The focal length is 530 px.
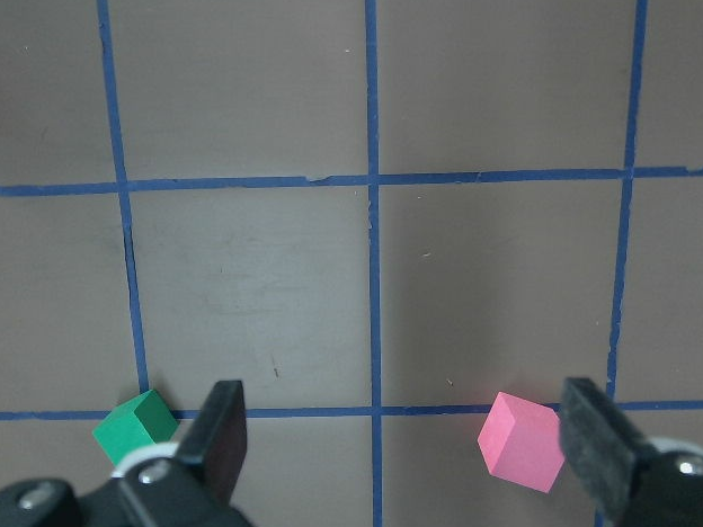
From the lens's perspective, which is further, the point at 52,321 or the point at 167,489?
the point at 52,321

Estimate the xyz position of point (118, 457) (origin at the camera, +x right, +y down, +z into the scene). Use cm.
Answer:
(-22.2, 18.6, 50.9)

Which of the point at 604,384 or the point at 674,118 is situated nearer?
the point at 674,118

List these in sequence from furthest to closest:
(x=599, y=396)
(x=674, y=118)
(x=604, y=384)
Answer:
(x=604, y=384)
(x=674, y=118)
(x=599, y=396)

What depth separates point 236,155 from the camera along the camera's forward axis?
49.4 centimetres

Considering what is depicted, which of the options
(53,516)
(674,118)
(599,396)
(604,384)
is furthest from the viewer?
(604,384)

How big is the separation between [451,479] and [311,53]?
0.449 m

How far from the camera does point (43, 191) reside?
50.6cm

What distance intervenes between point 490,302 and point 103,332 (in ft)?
1.272

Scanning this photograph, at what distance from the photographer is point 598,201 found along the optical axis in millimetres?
491

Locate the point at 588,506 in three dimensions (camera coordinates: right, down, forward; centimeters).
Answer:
(25.4, 26.1, 55.9)

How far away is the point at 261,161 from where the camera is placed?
49.4cm

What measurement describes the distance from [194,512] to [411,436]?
49.3 centimetres

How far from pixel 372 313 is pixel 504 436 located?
0.551ft

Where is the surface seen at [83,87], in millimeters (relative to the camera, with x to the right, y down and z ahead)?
(-244, -161, 485)

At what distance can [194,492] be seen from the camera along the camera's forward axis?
94mm

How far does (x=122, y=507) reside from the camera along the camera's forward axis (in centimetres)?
9.4

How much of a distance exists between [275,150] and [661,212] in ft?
1.212

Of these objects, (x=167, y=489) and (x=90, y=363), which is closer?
(x=167, y=489)

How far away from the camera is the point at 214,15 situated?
1.537 feet

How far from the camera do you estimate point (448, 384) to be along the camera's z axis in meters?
0.535

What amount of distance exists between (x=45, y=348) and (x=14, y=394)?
6.4 centimetres

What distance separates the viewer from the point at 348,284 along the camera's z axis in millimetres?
516
